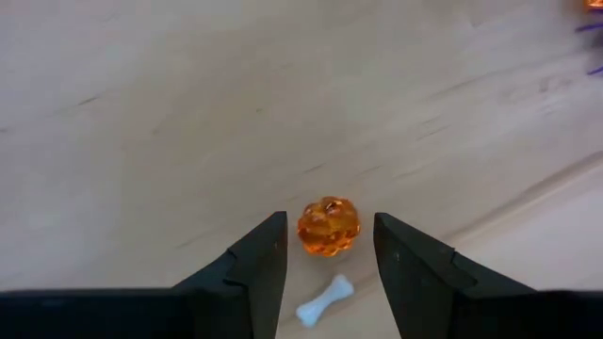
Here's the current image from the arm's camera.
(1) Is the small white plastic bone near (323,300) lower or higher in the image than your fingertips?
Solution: The small white plastic bone near (323,300) is lower in the image.
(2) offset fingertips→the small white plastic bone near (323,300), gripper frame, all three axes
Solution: Approximately 0.2 cm left, 3.9 cm down and 0.5 cm forward.
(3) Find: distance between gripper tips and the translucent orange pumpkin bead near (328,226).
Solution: That's about 0.3 cm.
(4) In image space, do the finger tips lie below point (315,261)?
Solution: No.
